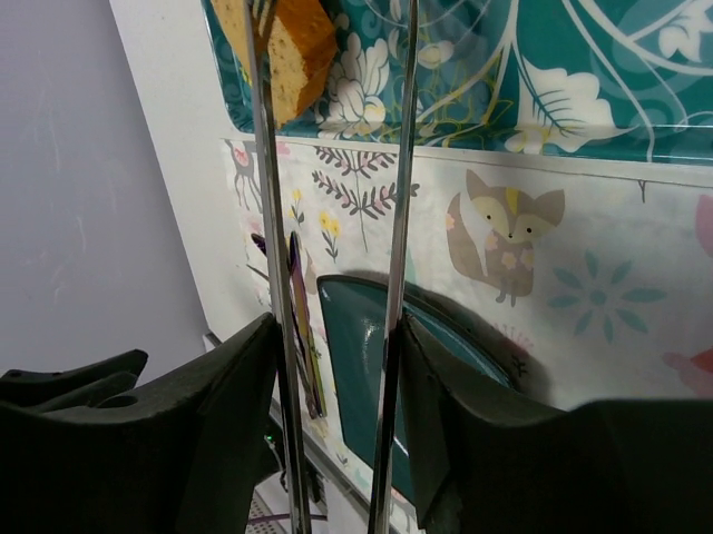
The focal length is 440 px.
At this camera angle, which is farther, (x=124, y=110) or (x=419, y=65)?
(x=124, y=110)

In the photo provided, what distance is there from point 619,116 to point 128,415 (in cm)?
16.2

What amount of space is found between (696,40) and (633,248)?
0.219ft

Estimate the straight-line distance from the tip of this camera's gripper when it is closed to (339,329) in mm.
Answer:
184

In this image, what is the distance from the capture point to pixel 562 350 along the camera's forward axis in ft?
0.64

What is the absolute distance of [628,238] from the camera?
156 mm

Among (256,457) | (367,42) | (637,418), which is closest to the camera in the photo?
(637,418)

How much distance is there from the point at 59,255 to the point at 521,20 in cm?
74.1

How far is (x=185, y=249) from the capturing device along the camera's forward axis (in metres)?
0.74

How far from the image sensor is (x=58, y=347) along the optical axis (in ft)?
2.36

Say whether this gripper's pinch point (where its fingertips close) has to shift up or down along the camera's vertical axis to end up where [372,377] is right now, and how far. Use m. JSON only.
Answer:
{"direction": "down", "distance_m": 0.061}

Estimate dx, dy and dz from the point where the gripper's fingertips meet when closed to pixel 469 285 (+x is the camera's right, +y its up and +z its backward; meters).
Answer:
(0.066, 0.010, -0.080)

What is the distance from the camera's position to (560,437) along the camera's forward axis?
0.04 m

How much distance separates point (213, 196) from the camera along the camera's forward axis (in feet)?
1.70

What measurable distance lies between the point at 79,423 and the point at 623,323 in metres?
0.18

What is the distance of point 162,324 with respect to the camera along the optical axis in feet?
2.66

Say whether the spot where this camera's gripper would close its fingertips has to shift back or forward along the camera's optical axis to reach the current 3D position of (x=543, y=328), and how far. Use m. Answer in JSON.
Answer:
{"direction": "forward", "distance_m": 0.050}

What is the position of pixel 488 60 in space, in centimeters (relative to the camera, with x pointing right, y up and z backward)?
(5.3, 8.5, -17.3)

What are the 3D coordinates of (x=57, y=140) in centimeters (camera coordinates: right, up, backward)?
(-43.6, 19.4, -62.8)

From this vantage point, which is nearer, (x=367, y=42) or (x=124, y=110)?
(x=367, y=42)

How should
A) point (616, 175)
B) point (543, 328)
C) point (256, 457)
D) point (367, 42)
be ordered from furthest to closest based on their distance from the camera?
point (367, 42), point (543, 328), point (616, 175), point (256, 457)

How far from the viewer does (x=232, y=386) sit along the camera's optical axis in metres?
0.09

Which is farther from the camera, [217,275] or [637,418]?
[217,275]

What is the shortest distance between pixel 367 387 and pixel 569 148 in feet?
0.79

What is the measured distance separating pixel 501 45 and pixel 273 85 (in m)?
0.14

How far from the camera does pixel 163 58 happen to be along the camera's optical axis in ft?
1.60

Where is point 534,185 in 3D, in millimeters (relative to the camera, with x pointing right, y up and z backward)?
(73, 36, -179)
